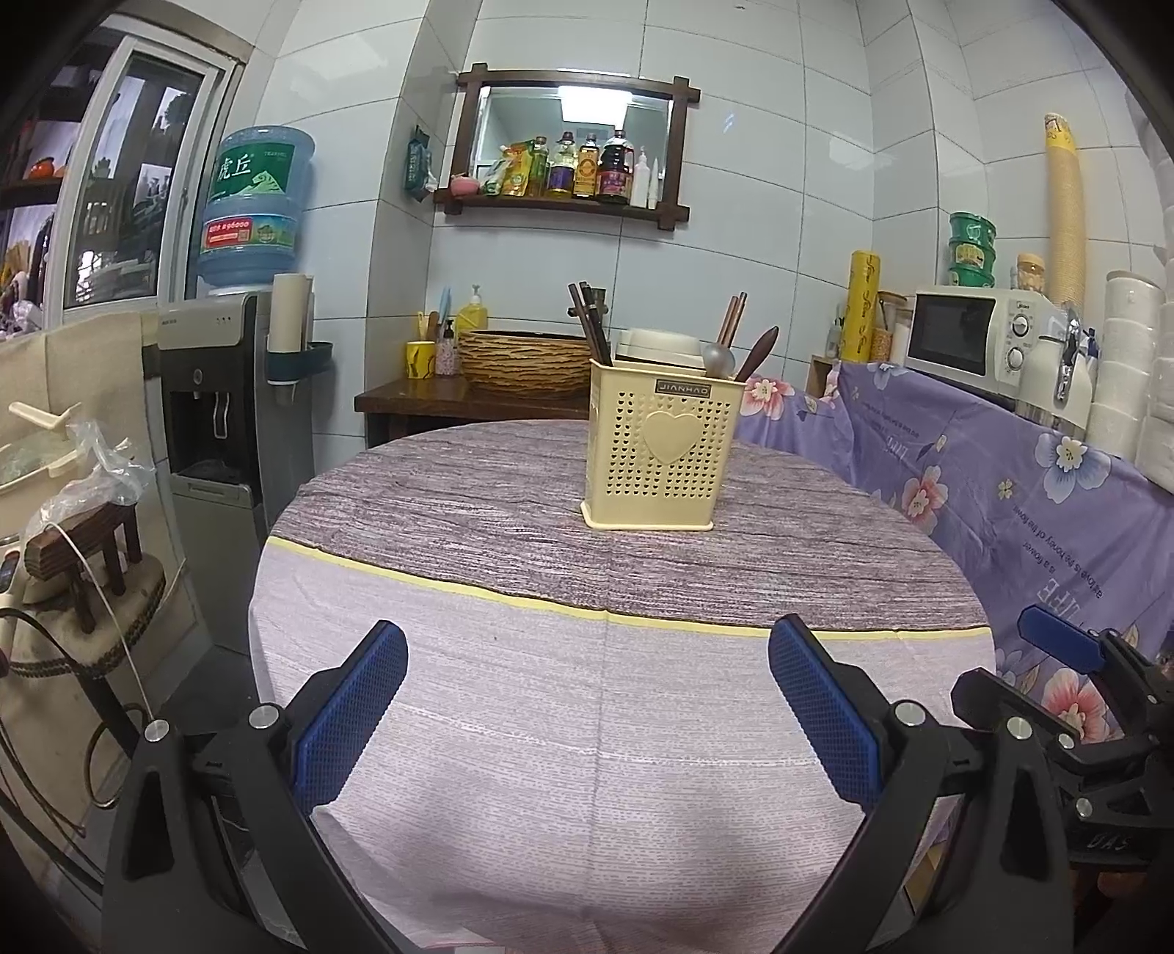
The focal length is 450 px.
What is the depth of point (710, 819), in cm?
16.2
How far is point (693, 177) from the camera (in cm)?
114.2
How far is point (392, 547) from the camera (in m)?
0.357
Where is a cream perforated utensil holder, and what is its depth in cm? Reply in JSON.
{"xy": [662, 428], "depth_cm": 40.2}
